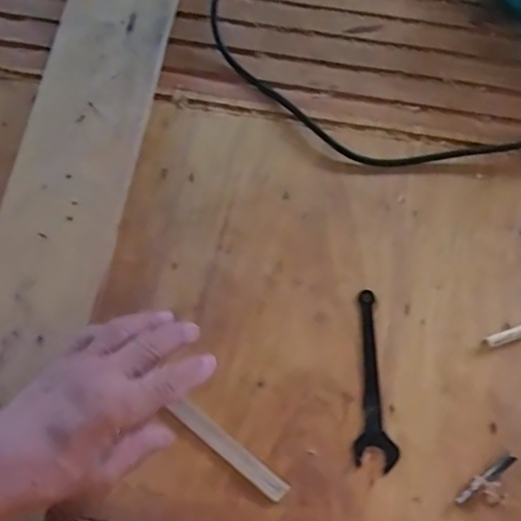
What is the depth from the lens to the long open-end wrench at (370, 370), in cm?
47.4
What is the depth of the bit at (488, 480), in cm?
44.9
